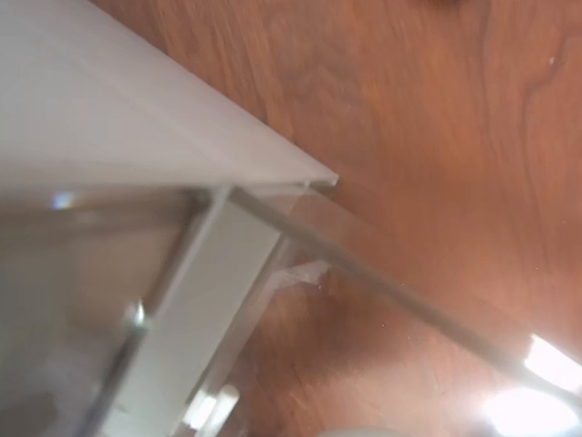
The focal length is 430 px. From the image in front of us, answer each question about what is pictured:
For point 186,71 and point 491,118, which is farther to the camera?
point 186,71

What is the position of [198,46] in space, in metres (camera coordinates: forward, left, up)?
(0.155, 0.028, 0.051)

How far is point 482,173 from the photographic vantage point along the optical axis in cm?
13.7

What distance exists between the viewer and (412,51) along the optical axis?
139 millimetres

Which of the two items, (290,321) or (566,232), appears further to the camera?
(290,321)

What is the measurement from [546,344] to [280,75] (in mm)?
125

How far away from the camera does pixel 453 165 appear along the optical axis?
0.139m

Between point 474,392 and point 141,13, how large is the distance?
0.165 m

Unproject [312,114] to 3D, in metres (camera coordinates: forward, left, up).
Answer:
(0.148, -0.008, 0.031)

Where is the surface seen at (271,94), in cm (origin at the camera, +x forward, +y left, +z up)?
(15.1, 0.5, 3.7)

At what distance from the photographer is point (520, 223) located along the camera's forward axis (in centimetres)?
13.5

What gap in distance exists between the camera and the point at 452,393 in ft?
0.478

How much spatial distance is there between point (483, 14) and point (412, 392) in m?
0.121

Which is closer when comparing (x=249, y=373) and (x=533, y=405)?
(x=533, y=405)

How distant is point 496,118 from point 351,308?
0.254ft

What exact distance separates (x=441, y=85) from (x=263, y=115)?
5.9 cm

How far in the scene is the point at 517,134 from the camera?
133 mm

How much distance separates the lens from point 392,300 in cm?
14.8

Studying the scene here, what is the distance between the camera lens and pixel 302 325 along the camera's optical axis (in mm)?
158

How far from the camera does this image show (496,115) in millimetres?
134
